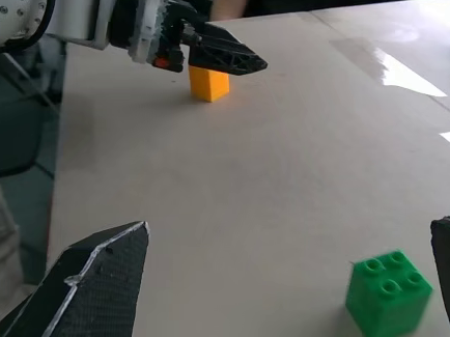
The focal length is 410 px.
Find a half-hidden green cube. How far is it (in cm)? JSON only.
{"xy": [390, 291], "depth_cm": 20.2}
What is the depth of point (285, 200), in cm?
30.7
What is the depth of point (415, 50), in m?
0.530
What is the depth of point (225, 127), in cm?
38.7
